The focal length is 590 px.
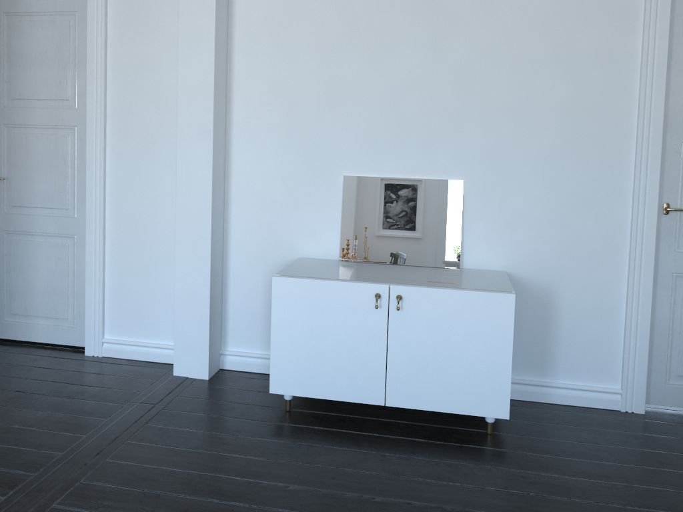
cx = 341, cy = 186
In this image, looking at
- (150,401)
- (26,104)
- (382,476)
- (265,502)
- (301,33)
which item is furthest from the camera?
(26,104)

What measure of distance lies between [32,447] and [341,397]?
1.44 metres

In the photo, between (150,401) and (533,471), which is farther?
(150,401)

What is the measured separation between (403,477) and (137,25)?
296 cm

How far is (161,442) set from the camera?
2.74 metres

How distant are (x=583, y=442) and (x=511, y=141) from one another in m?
1.58

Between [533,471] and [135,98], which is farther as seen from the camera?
[135,98]

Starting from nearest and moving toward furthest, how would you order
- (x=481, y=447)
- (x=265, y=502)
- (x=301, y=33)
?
(x=265, y=502)
(x=481, y=447)
(x=301, y=33)

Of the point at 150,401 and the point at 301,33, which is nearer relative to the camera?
the point at 150,401

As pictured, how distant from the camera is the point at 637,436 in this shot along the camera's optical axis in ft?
9.67

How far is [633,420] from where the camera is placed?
313cm

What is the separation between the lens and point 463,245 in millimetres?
3372

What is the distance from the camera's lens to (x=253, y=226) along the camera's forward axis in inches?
142

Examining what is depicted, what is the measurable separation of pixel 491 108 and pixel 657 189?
0.97m

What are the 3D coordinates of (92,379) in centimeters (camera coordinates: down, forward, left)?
(113, 344, 146)

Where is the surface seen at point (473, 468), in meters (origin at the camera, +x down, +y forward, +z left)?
(1.25, 2.60, -0.58)

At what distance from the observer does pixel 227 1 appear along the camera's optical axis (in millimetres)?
3527

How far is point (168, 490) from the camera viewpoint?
2.36 meters

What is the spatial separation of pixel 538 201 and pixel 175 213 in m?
2.19

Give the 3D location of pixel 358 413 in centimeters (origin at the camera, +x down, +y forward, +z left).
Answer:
(120, 311, -9)

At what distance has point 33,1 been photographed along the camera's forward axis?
3.85 m

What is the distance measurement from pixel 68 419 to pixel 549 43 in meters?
3.19

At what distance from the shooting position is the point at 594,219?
323 centimetres
